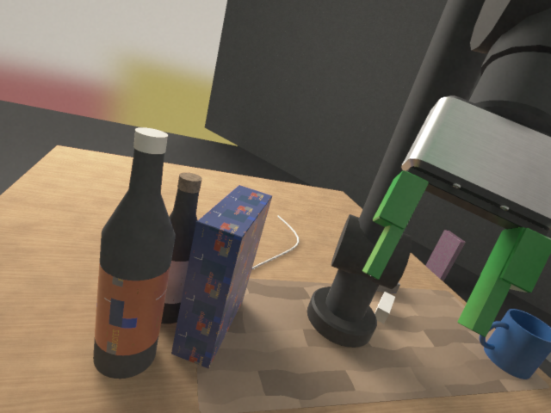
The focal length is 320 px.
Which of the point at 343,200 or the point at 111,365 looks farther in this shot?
the point at 343,200

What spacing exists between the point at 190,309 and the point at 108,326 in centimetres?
9.3

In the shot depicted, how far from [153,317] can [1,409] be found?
0.17 m

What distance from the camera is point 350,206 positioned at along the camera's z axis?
4.009 feet

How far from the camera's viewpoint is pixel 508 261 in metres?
0.22

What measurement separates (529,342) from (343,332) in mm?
336

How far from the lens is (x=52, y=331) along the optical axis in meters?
0.43

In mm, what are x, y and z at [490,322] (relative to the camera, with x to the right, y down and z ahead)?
(145, 78, 219)

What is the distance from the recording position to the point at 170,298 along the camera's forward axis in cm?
47.3

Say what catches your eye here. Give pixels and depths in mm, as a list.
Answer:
- box [219,273]: 384 mm
- bottle [134,266]: 334 mm
- block [384,307]: 633 mm
- mug [518,343]: 577 mm

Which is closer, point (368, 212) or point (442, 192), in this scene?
point (442, 192)

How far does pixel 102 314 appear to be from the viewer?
36.4 cm

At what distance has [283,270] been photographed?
2.326 ft

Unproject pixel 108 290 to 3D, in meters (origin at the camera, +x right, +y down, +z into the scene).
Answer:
(-0.180, 0.090, 0.348)

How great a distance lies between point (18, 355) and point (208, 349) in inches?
8.86

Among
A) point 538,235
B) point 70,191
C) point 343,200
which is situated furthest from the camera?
point 343,200

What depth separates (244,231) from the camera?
0.37 meters

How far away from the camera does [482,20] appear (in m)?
0.28
